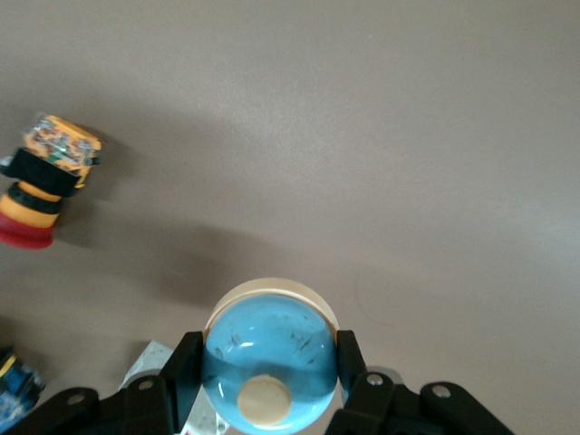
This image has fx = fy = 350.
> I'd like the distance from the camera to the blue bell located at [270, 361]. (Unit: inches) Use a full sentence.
In this image, the depth of the blue bell located at [270, 361] is roughly 5.0 inches.
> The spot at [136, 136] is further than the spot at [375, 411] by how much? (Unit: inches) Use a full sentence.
Measured from the camera, the spot at [136, 136] sits behind the spot at [375, 411] by 5.3 inches.
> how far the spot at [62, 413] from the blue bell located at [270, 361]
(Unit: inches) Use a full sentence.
A string stretched from the spot at [62, 413] to the blue bell located at [270, 361] would measure 2.5 inches.
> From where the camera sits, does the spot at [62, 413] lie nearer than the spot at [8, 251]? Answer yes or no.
yes
